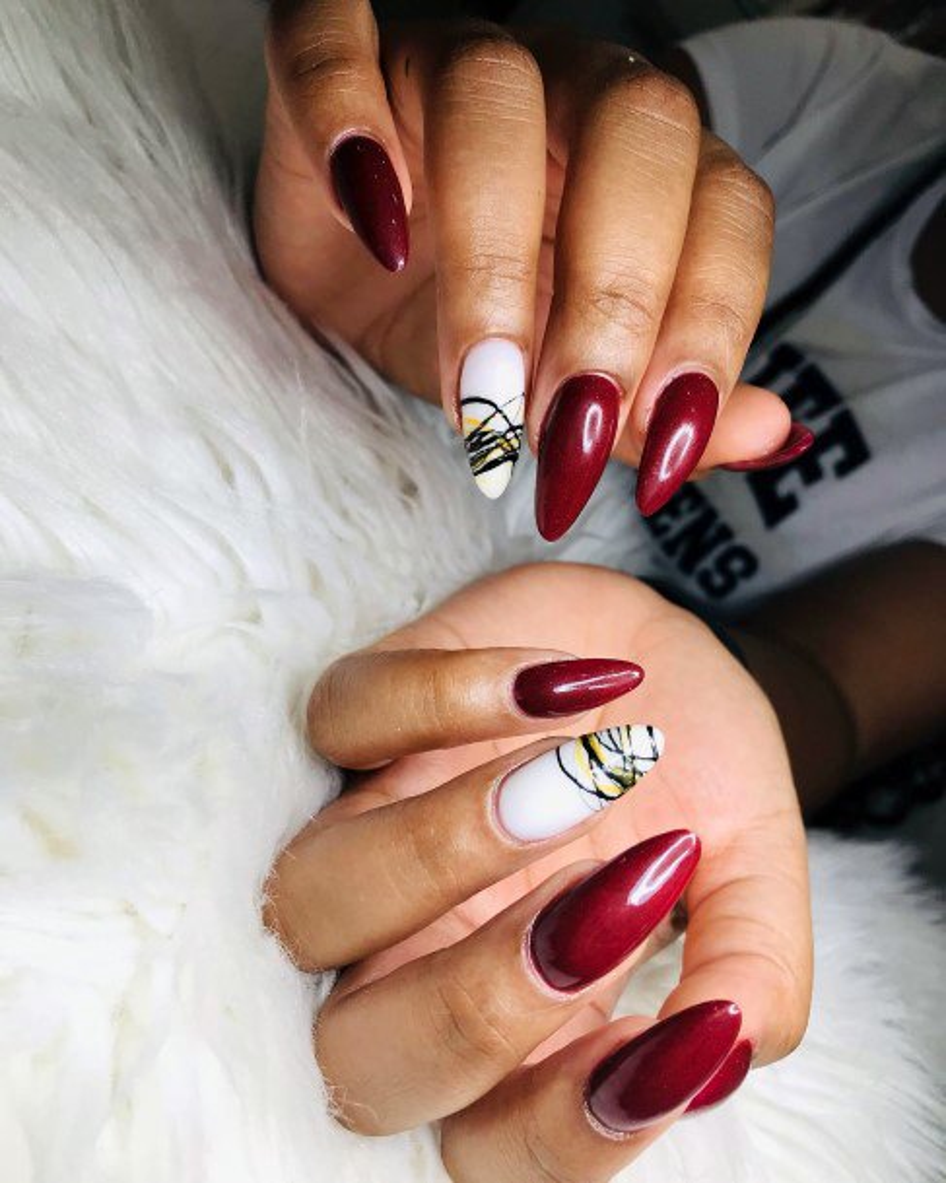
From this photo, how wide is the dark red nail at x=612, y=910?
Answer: 1 cm
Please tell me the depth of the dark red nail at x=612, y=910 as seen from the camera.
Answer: 19 cm
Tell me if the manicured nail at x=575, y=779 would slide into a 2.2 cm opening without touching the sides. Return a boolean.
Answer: true
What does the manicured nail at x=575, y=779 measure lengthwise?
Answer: 2 cm
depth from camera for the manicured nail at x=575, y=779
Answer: 20 cm
